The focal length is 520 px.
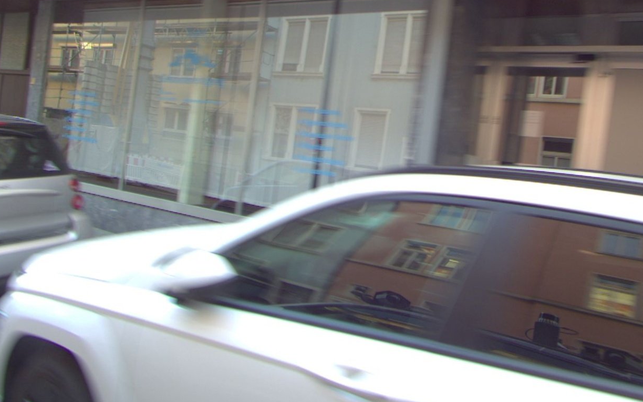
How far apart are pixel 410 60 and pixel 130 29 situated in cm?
493

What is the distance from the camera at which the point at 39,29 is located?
8.77 meters

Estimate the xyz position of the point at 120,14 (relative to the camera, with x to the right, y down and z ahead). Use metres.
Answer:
(-3.26, -2.93, 8.60)

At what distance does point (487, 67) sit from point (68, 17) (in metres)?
7.25

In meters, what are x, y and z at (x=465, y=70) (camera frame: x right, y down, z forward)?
(1.46, -1.27, 5.10)

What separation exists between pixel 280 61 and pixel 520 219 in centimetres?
587

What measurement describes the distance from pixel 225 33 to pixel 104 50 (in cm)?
262

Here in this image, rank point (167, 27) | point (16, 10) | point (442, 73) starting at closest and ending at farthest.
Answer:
point (442, 73), point (167, 27), point (16, 10)

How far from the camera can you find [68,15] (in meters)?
9.19

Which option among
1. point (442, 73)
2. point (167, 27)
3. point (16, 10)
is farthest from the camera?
point (16, 10)

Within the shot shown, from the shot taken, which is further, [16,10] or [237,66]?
[16,10]

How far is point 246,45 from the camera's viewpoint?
23.3ft

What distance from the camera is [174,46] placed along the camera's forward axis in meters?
7.86

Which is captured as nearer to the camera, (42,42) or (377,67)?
(377,67)

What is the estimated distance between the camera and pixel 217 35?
23.4ft

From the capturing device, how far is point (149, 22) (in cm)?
816

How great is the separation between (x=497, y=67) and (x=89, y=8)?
6711 mm

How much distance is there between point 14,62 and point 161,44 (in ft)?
12.2

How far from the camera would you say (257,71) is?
252 inches

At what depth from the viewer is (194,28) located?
7.64m

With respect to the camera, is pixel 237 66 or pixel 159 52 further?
pixel 159 52

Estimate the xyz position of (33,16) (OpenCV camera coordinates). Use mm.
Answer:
(-5167, -3224, 9642)

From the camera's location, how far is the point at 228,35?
24.0 feet
